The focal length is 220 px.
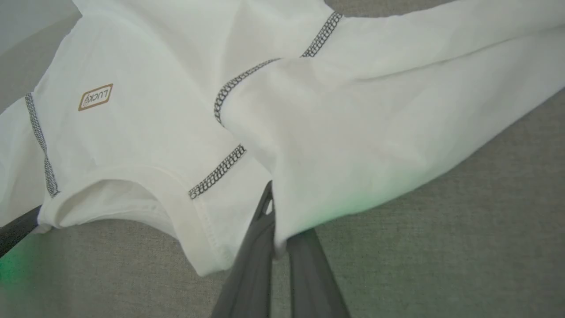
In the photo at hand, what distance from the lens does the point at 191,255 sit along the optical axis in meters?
0.121

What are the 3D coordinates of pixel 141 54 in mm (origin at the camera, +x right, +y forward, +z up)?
(-135, 206, 102)

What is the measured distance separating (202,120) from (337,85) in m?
0.099

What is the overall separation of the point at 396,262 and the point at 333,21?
161mm

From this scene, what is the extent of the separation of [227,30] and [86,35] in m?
0.199

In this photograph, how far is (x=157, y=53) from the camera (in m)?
0.197

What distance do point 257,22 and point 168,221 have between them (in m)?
0.161

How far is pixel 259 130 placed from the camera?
0.108 m

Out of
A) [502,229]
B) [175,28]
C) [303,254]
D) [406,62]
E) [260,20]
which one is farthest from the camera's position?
[175,28]

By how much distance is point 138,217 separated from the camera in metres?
0.149

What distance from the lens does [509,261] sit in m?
0.100

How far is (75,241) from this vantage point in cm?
17.6

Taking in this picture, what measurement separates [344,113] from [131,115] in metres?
0.181

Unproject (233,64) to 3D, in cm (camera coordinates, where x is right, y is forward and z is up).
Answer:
(-3.6, 16.4, 7.1)

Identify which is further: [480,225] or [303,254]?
[480,225]

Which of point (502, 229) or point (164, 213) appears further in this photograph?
point (164, 213)

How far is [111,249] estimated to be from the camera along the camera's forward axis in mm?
164

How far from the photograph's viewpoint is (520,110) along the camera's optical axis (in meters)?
0.111

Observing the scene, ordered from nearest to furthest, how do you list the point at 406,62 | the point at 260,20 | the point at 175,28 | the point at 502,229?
1. the point at 502,229
2. the point at 406,62
3. the point at 260,20
4. the point at 175,28

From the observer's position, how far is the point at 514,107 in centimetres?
11.0

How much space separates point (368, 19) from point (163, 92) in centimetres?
17.1

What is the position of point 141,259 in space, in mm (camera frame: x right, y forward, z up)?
(-101, 155, -73)

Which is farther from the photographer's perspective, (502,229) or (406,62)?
(406,62)
